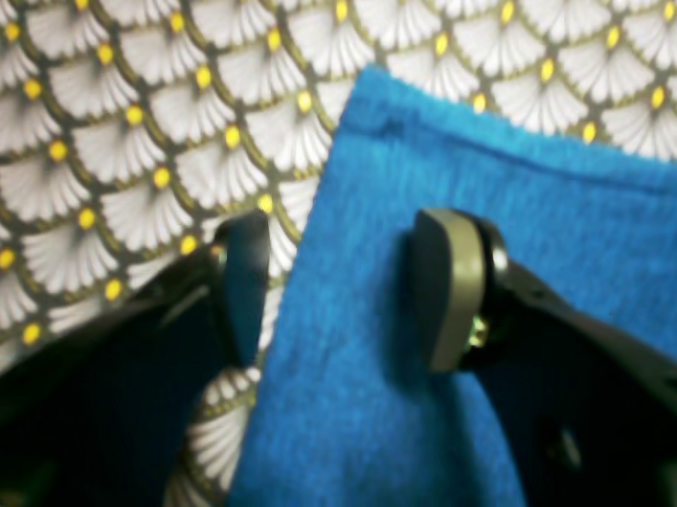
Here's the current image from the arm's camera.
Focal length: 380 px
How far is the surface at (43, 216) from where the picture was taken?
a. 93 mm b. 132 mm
b. 132 mm

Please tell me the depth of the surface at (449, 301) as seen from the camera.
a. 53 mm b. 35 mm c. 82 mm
c. 82 mm

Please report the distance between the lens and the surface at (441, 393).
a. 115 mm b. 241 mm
a. 115 mm

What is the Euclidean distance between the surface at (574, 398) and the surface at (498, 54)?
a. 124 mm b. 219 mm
a. 124 mm

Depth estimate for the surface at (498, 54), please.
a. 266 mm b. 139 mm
b. 139 mm

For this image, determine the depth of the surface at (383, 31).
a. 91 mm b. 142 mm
b. 142 mm

